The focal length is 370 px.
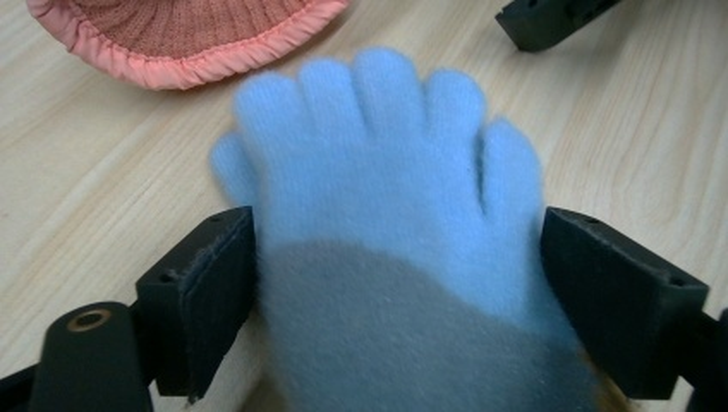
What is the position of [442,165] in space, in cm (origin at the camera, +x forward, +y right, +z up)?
(9.1, 1.9, 1.0)

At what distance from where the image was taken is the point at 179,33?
4.44 inches

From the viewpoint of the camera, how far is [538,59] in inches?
5.38

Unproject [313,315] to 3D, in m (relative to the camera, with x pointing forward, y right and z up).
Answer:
(0.078, -0.011, -0.023)

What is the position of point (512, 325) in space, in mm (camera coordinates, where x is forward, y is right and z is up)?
(77, 31, -25)

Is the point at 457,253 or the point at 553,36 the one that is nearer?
the point at 457,253

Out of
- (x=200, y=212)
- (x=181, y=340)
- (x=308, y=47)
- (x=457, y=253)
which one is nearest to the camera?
(x=181, y=340)

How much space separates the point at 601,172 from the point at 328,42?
105 mm

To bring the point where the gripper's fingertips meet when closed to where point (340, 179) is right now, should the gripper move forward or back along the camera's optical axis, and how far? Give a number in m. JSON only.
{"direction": "back", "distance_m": 0.023}

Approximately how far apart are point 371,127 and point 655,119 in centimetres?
10.2

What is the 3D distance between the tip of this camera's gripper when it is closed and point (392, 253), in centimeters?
3.2

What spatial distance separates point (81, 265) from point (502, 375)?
113 mm

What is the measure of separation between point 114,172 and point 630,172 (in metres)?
0.164

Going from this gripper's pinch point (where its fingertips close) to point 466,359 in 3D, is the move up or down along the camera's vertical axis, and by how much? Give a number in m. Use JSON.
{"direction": "down", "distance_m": 0.023}

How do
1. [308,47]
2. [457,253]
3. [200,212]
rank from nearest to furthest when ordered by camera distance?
[457,253]
[200,212]
[308,47]

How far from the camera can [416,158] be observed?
0.301 ft

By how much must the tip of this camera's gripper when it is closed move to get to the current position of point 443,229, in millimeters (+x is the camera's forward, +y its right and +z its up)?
(-29, 8, 2)

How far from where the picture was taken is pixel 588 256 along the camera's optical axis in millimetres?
75

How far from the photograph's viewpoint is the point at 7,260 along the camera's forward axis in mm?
105

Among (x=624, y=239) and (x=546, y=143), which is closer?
(x=624, y=239)

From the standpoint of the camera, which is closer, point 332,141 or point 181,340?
point 181,340

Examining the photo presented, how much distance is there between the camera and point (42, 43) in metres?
0.139

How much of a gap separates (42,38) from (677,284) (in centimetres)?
20.5

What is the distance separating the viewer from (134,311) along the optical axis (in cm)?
6.2

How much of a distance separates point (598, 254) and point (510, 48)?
0.096m

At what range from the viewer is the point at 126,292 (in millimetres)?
101

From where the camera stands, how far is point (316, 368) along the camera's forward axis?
7.4 cm
